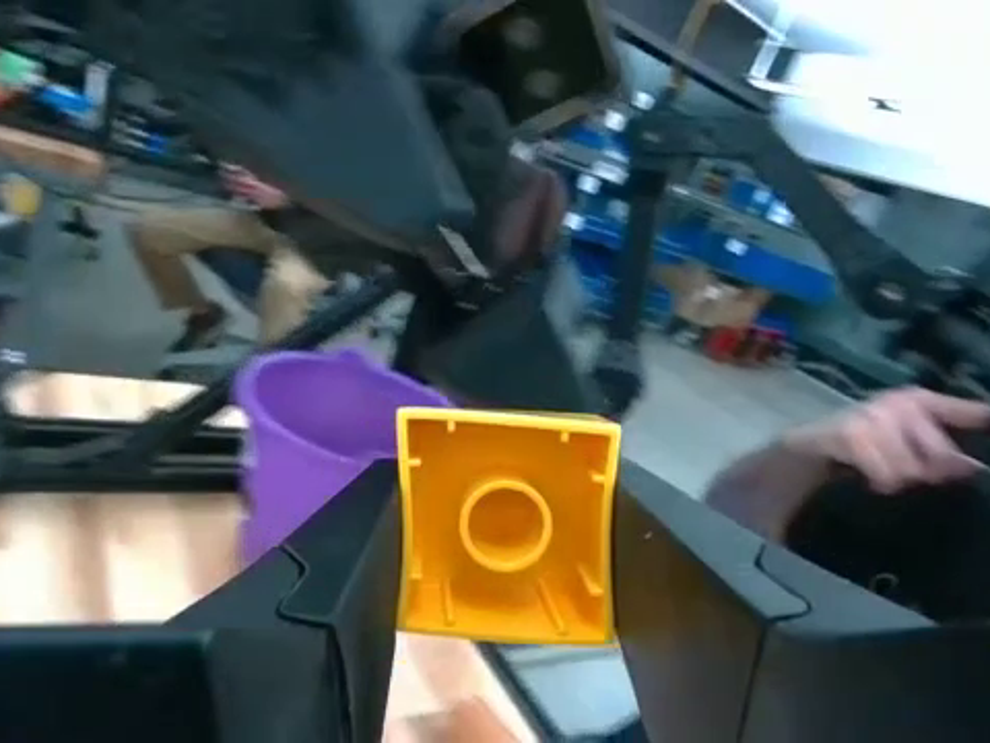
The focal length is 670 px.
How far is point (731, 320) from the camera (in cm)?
539.9
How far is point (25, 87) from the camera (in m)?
1.678
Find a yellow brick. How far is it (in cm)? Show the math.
Position in the image: (506, 523)
Opposite edges: (503, 643), (508, 412)
Size in pixels = sqrt((508 - 503)^2 + (643 - 412)^2) = 231 px
Actual size ≈ 3.4 cm
Distance = focal length * actual size / size in pixels = 670 * 3.4 / 231 = 9.9 cm
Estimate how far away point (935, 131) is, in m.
4.686
